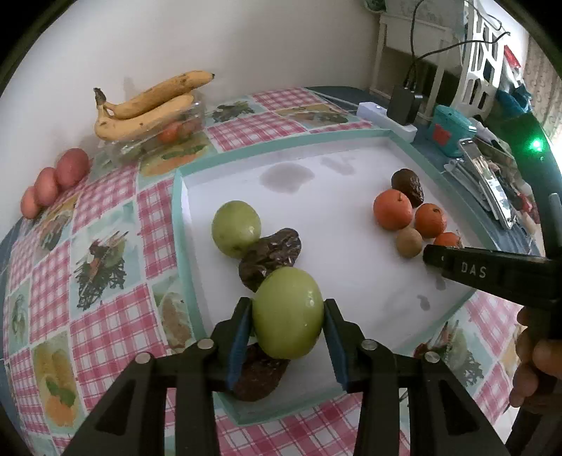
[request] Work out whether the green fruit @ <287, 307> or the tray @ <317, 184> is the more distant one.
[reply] The tray.
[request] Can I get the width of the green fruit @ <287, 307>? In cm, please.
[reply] 3.4 cm.
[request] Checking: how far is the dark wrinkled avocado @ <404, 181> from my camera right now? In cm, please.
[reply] 20.2 cm.
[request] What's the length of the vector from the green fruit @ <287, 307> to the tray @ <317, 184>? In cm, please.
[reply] 16.8 cm.
